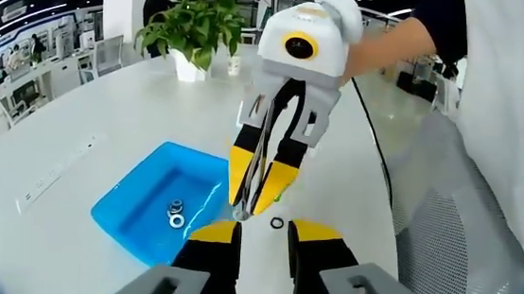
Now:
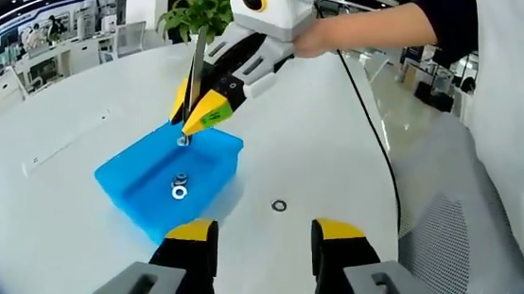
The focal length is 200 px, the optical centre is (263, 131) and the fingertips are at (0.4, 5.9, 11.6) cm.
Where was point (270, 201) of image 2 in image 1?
[268, 219]
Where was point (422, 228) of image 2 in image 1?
[416, 225]
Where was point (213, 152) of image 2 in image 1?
[205, 175]
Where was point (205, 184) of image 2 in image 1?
[201, 210]
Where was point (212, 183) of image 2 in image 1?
[208, 208]
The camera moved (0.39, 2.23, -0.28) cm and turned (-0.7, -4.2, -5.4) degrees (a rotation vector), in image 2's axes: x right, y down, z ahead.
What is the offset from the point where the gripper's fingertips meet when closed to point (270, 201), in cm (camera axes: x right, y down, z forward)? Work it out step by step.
Match in image 1: (268, 219)
Lens distortion: too large to triangulate
Depth by eye ≈ 24.5 cm
Right of the camera ≈ 1.0 cm
Down from the camera ≈ 9.1 cm
From the fingertips = (right, down, depth) - fingertips = (1.0, 9.1, 24.5) - (0.4, 5.9, 11.6) = (0.6, 3.2, 12.9) cm
Between the fingers? no
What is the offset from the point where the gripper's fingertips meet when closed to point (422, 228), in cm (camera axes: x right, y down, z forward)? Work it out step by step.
Match in image 1: (416, 225)
Lens distortion: too large to triangulate
Depth by eye ≈ 19.5 cm
Right of the camera ≈ 23.2 cm
Down from the camera ≈ 14.2 cm
From the fingertips = (right, down, depth) - fingertips = (23.2, 14.2, 19.5) - (0.4, 5.9, 11.6) = (22.8, 8.3, 7.9) cm
Between the fingers? no
